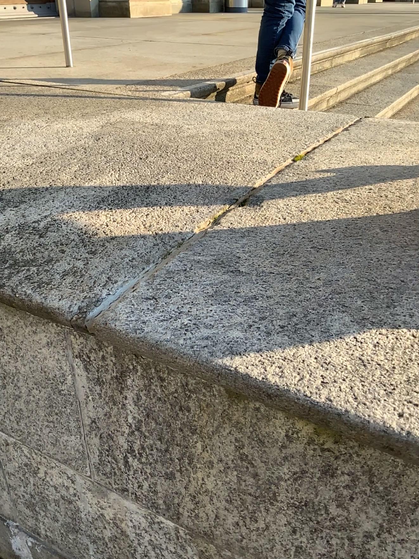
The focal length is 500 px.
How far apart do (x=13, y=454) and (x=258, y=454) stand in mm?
756

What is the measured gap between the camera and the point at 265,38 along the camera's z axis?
8.28ft

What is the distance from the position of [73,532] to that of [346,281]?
1.03 m

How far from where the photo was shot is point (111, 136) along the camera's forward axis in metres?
1.45

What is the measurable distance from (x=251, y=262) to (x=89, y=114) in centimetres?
115

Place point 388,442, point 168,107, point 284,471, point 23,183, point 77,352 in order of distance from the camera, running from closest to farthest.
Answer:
point 388,442
point 284,471
point 77,352
point 23,183
point 168,107

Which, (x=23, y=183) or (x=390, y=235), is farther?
(x=23, y=183)

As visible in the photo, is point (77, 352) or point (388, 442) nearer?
point (388, 442)

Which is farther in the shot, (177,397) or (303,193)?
(303,193)

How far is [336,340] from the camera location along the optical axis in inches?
24.8

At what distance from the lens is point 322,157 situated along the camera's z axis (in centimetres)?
127

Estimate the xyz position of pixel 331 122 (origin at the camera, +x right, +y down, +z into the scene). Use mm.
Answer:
(398, -512, 1634)

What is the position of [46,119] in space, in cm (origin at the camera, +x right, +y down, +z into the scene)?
(-53, -52, 164)

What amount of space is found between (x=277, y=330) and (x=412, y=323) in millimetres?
177

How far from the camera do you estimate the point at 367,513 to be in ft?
2.47

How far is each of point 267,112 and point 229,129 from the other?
0.31 m

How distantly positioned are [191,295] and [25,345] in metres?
0.47

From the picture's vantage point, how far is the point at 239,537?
946 mm

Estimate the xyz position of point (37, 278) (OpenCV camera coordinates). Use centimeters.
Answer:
(-27, 0, 78)

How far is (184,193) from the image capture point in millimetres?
1057

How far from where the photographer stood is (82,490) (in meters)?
1.18

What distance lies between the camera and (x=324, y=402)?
1.79ft

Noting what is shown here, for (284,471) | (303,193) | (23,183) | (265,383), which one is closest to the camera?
(265,383)
